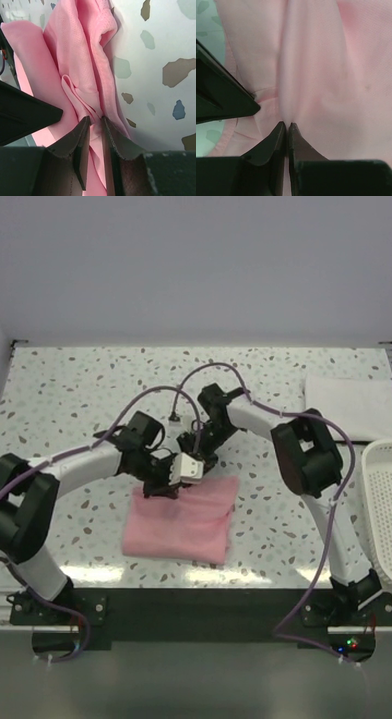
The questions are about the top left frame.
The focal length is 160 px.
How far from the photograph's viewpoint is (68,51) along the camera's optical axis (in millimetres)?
131

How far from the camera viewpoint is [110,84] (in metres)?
0.121

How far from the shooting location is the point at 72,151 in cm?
6.8

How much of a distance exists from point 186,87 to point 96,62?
0.063m

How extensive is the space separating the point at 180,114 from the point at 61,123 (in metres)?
0.113

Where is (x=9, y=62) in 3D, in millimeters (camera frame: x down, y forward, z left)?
(-93, 421, 233)

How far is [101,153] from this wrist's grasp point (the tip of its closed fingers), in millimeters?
32

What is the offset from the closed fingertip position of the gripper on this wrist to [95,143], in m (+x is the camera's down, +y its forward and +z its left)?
(0.022, 0.000, 0.000)

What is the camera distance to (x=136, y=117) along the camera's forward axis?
11.5 centimetres

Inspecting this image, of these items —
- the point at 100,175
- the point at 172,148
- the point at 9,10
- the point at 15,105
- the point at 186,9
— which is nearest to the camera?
the point at 186,9

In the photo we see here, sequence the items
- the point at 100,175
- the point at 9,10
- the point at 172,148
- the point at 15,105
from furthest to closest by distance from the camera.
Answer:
the point at 9,10, the point at 100,175, the point at 15,105, the point at 172,148

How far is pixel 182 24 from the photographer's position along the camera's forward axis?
2.80 inches

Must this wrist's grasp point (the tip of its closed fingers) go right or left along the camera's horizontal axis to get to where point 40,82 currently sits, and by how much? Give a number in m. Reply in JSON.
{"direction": "left", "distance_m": 0.053}

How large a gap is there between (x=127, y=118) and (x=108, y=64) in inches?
1.71

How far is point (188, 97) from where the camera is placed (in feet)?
0.262

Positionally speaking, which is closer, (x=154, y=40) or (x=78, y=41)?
(x=154, y=40)

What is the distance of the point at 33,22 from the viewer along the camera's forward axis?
0.213m

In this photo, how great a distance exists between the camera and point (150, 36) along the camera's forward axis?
0.086 m

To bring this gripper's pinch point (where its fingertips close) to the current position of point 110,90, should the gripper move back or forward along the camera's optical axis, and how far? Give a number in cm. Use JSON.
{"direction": "back", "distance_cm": 2.6}

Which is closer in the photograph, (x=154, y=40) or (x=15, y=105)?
(x=154, y=40)

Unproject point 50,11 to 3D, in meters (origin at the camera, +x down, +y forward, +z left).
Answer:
(-0.089, 0.165, 0.049)

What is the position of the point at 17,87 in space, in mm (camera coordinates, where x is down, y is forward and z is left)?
(-31, 478, 241)

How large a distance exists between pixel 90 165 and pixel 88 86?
0.082m

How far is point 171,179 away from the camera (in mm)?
30

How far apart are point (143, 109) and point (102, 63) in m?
0.043

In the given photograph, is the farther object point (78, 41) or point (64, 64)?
point (64, 64)

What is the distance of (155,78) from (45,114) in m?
0.105
